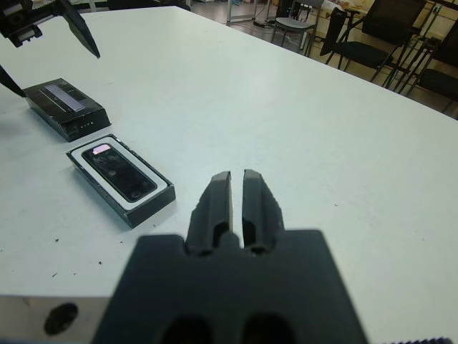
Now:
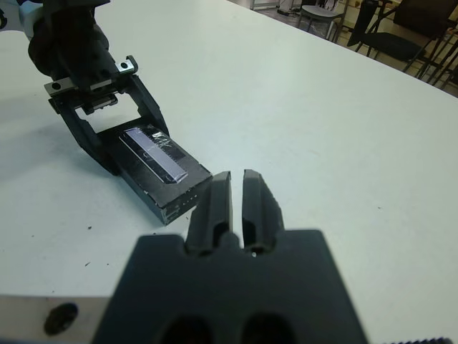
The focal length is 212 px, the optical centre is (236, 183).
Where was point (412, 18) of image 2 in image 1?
[379, 27]
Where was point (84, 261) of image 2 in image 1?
[51, 273]
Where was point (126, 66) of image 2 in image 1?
moved
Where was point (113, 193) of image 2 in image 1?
[81, 205]
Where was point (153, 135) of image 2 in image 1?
moved
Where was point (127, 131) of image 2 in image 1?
moved
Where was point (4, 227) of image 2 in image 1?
out of view
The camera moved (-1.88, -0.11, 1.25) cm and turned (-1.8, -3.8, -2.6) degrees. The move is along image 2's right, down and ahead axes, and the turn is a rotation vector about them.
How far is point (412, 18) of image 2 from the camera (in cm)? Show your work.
In image 1: (379, 27)
Lens distortion: too large to triangulate
Depth ≈ 163.2 cm
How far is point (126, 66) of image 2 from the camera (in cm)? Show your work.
In image 1: it moved, so can't triangulate
Depth ≈ 20.8 cm
